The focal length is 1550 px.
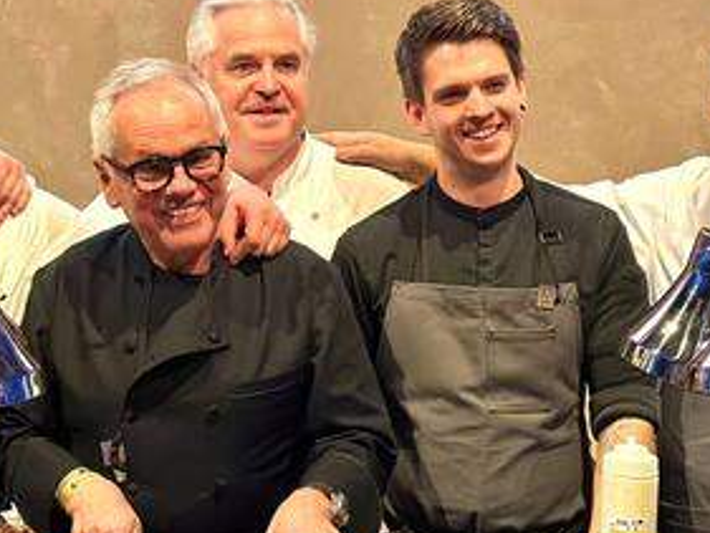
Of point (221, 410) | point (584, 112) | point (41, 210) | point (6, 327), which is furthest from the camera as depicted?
point (584, 112)

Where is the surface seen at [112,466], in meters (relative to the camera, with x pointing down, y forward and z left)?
(0.36, 2.75, 0.43)

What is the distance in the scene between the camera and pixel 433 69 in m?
3.22

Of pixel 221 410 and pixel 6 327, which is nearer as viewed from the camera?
pixel 6 327

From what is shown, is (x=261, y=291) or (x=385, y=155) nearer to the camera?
(x=261, y=291)

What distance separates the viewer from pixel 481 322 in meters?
3.14

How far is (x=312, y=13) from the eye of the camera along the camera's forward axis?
4.69 metres

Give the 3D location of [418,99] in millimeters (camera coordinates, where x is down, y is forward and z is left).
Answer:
(-349, 3294, -131)

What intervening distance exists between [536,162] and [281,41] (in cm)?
145

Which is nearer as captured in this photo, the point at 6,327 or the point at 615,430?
the point at 6,327

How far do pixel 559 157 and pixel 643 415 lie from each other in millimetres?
2003

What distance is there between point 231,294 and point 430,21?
2.50 feet

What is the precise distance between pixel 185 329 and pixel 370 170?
1.31m

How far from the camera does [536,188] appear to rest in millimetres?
3285

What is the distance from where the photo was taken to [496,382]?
123 inches

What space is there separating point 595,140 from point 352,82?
30.6 inches

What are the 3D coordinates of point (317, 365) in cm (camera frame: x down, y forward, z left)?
(18, 284, 7)

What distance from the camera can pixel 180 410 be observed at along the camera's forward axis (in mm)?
2774

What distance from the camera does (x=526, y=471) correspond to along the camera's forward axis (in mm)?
3109

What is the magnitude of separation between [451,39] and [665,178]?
86cm

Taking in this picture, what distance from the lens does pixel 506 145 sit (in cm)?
324

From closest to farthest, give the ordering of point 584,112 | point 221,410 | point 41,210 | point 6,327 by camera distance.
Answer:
point 6,327
point 221,410
point 41,210
point 584,112

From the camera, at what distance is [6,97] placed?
14.9ft
